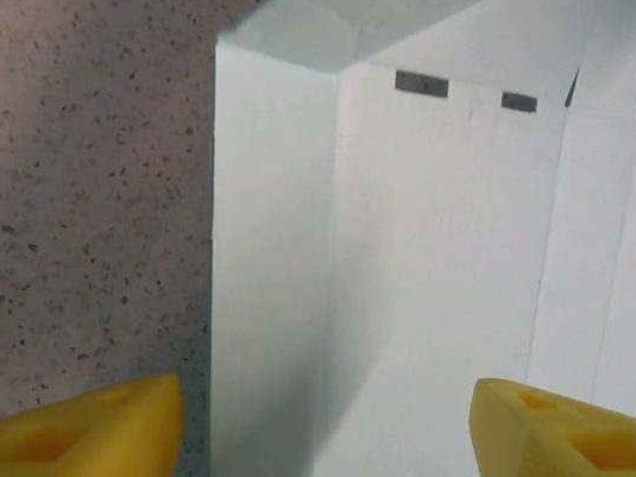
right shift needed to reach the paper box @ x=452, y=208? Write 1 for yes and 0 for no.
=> 1
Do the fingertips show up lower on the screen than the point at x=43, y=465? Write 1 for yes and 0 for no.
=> 0.
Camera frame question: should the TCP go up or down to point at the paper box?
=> Up.
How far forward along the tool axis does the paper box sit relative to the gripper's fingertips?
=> Around 5.8 cm.
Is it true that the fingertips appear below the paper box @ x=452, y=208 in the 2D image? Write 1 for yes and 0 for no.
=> 1.
